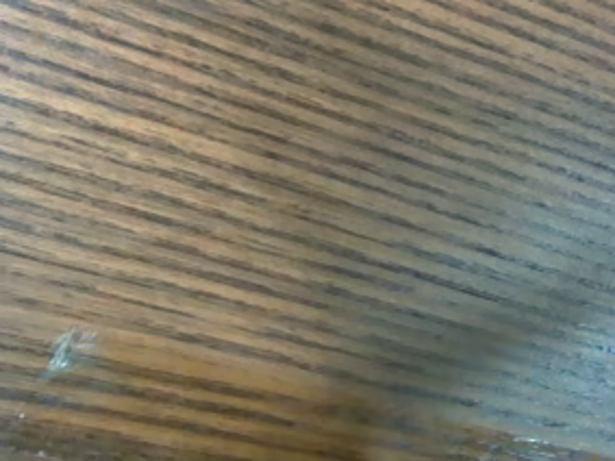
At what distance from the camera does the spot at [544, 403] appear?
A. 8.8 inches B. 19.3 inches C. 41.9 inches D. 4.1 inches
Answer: D.
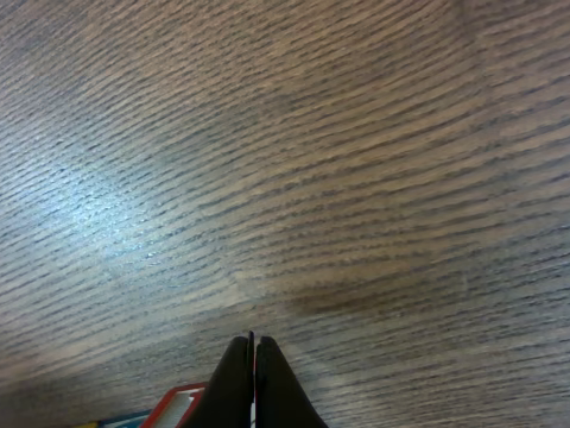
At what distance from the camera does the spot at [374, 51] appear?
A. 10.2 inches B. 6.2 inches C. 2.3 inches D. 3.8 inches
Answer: D.
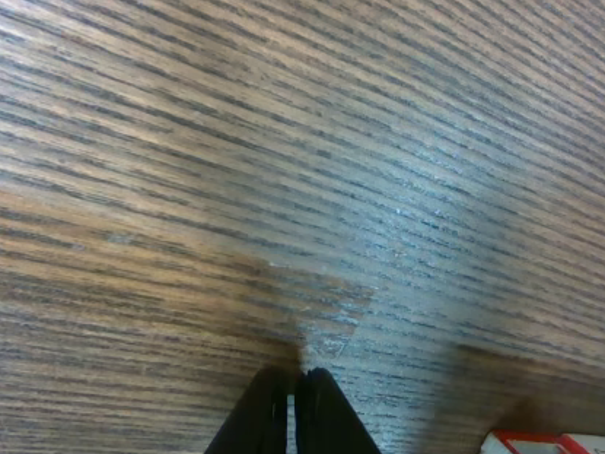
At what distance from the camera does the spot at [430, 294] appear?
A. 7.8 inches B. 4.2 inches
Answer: B.
